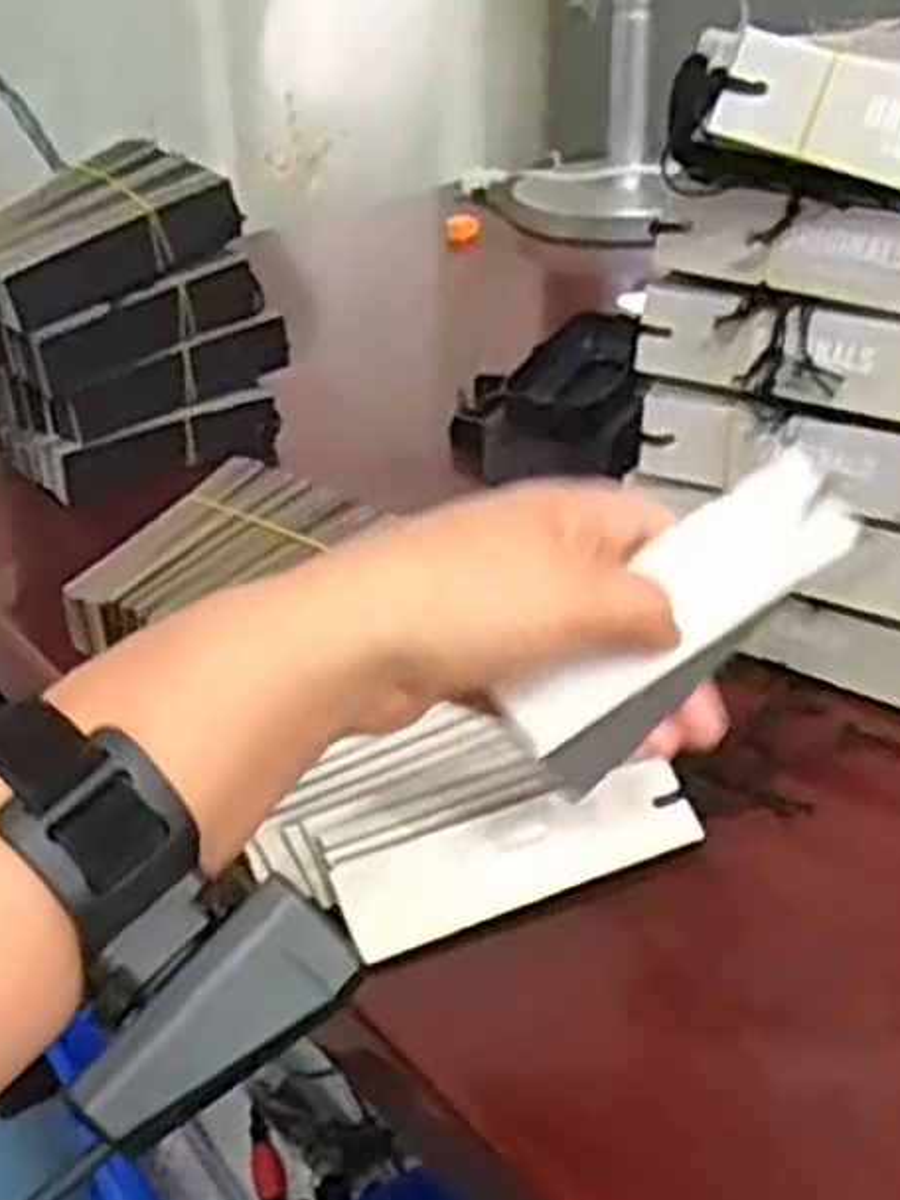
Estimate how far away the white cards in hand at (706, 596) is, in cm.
40.9
